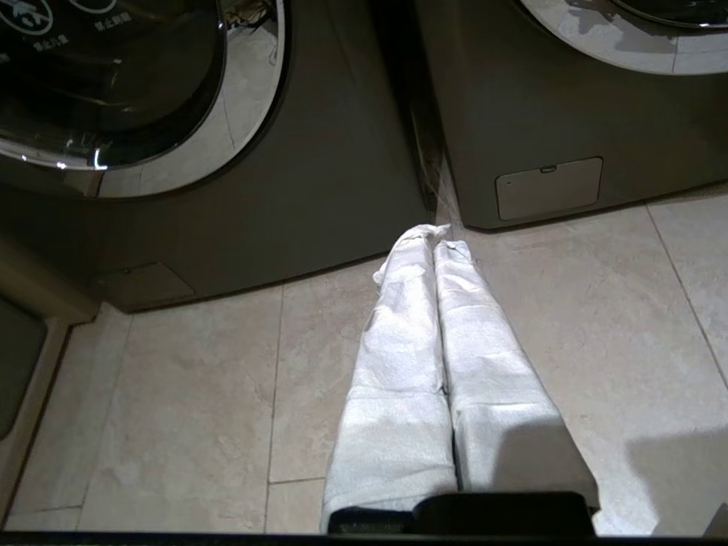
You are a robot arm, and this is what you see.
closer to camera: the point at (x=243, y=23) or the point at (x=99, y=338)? The point at (x=243, y=23).
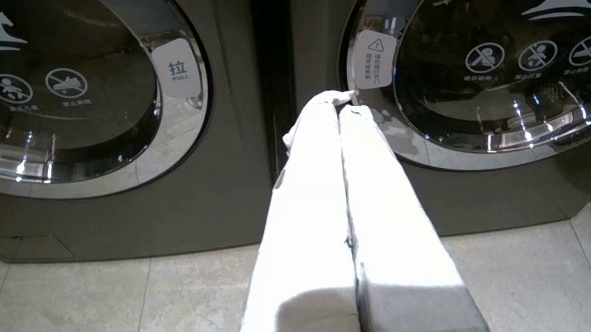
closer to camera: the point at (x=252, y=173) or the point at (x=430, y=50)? The point at (x=430, y=50).
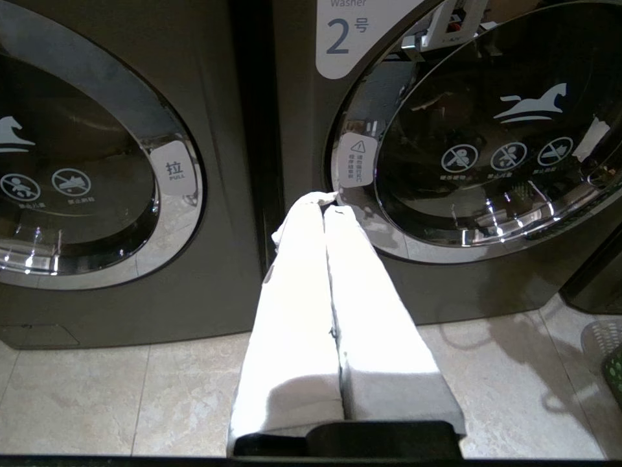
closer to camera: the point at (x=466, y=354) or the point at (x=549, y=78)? The point at (x=549, y=78).
